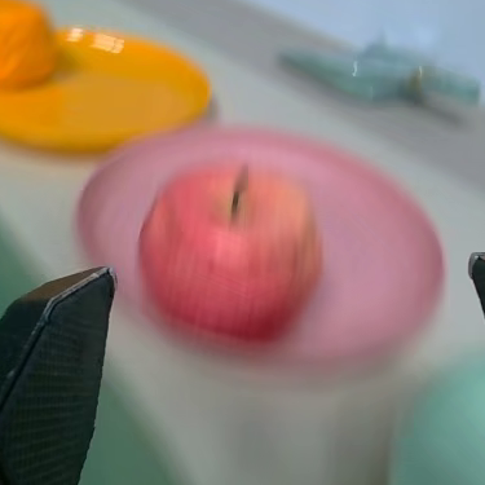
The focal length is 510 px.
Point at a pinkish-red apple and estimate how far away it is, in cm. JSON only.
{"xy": [229, 238], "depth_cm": 19.0}
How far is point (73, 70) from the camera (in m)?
0.429
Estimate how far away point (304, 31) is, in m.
0.645
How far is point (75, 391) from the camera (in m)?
0.079
